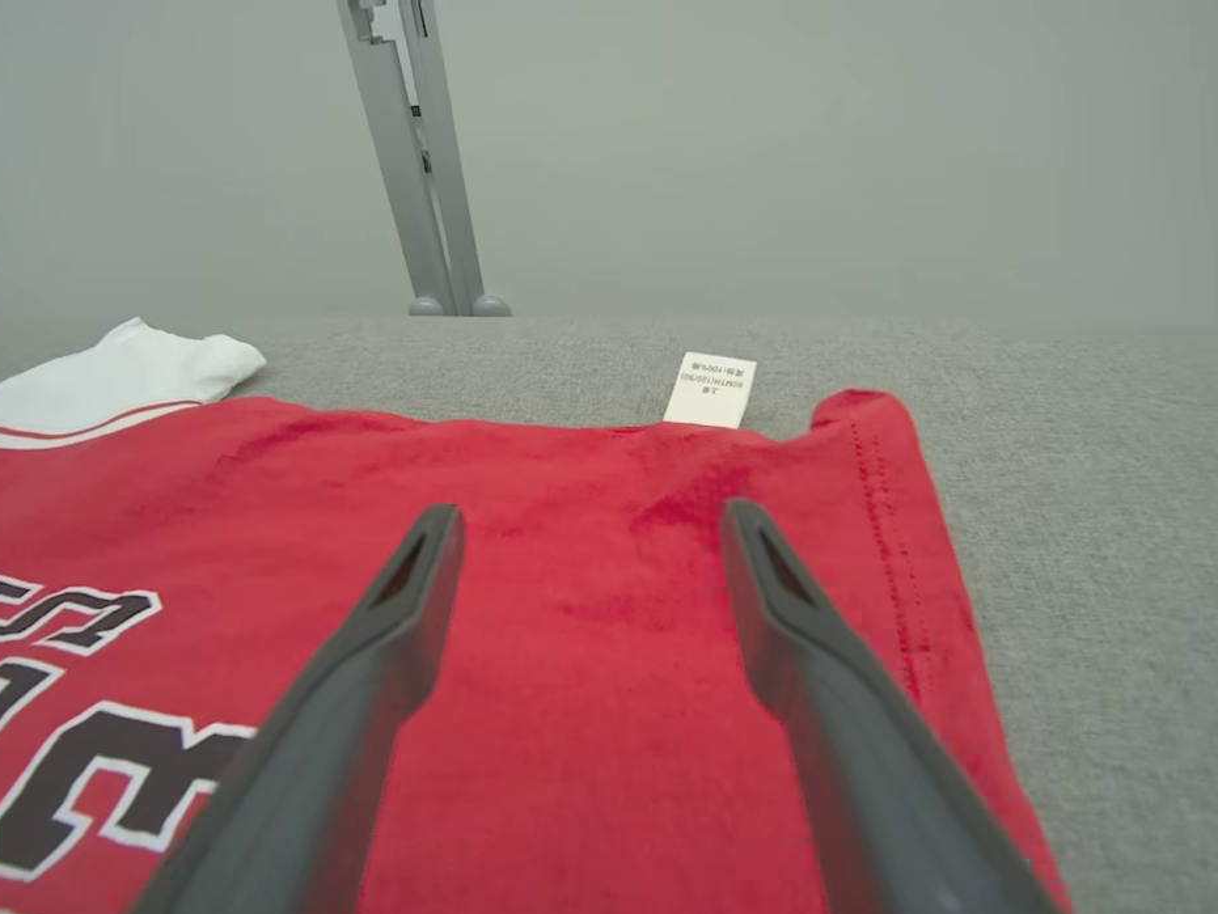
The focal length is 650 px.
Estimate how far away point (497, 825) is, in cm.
13.6
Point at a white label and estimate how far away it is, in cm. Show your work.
Pixel: (710, 389)
Edges: (674, 386), (750, 397)
Size in the image = sqrt((750 - 674)^2 + (397 - 386)^2) = 77 px
True size: about 2.7 cm
Distance = focal length * true size / size in the image = 650 * 2.7 / 77 = 22.8 cm
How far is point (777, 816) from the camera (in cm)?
13.3
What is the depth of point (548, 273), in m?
0.642
